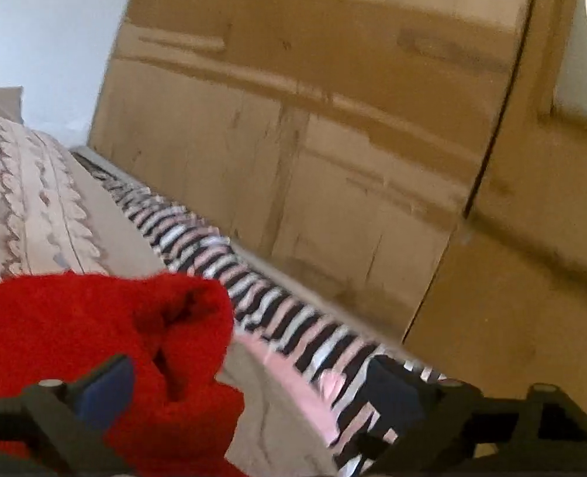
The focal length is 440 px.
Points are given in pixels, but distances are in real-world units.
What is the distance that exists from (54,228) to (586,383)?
0.811m

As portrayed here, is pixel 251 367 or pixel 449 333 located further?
pixel 449 333

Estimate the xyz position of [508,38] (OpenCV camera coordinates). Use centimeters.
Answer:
(37.3, -34.0, 61.9)

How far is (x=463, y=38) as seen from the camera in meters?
0.666

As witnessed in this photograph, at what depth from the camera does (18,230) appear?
1.472 feet

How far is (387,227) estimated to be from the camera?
0.776 meters

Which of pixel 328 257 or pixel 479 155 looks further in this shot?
pixel 328 257

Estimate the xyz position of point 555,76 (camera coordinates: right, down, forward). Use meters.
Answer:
(0.432, -0.263, 0.577)

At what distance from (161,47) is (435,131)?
0.914 metres

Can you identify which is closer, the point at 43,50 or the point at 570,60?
the point at 570,60

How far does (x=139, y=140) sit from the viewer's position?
1.278m

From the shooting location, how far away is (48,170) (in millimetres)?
593

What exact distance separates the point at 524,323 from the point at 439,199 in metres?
0.253

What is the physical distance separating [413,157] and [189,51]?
2.423ft

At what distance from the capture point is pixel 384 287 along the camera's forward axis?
30.72 inches

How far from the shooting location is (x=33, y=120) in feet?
4.156

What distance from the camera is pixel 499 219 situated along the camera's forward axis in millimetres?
651

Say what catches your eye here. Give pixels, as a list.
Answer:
- red knitted garment (41, 335)
